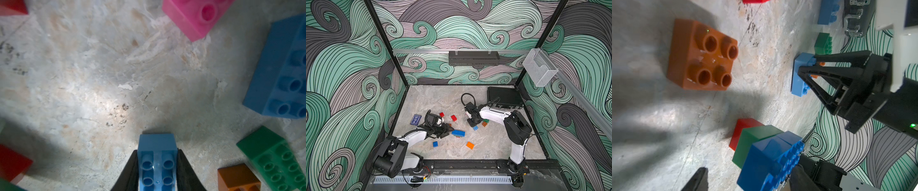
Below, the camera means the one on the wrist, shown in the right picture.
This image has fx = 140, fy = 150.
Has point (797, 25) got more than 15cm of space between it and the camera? Yes
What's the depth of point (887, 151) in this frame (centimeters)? ~66.7cm
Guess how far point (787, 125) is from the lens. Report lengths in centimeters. ~33.0cm
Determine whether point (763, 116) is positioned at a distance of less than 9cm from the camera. No
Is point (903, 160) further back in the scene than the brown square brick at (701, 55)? Yes
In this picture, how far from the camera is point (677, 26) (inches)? ~2.7in
